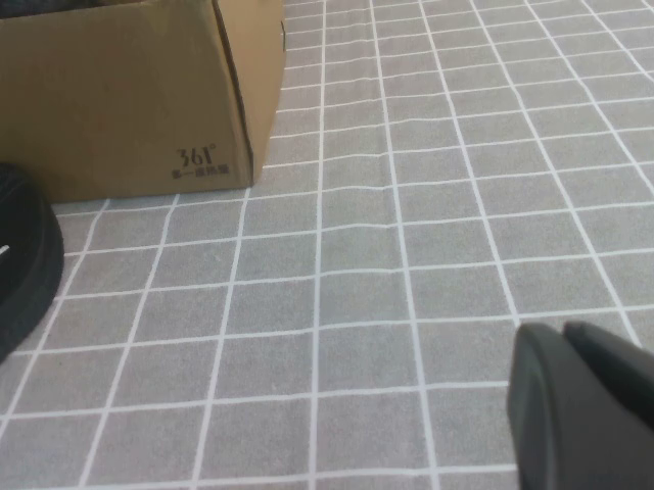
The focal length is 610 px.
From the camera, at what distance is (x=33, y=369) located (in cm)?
30.7

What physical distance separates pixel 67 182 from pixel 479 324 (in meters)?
0.27

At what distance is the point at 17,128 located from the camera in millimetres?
377

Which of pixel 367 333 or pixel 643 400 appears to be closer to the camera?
pixel 643 400

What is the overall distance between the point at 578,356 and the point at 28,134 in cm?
36.6

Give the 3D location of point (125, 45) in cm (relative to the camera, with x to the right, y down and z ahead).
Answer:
(-10.6, -11.4, 34.1)

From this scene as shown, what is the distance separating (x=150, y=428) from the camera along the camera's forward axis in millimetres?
271

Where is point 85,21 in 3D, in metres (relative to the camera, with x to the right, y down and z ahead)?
(-0.123, -0.122, 0.327)

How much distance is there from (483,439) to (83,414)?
0.577 feet

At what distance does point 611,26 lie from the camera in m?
0.52

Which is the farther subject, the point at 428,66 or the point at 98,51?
the point at 428,66

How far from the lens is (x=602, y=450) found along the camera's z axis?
73mm

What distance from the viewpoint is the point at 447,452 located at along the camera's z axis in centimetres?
24.4

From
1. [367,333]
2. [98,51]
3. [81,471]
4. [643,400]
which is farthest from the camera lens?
[98,51]

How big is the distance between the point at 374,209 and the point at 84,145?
0.18m

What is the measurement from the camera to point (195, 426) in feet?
0.88

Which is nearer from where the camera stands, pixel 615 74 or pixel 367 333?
pixel 367 333

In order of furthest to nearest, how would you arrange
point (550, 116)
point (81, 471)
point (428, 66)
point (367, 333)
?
point (428, 66) > point (550, 116) > point (367, 333) > point (81, 471)

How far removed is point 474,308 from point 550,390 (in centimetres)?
21.4

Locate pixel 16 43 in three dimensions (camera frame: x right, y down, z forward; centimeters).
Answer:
(-16.6, -11.5, 34.1)

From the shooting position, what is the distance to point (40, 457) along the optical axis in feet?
0.88

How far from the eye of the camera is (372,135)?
435 mm

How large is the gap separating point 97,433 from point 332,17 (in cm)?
47.3
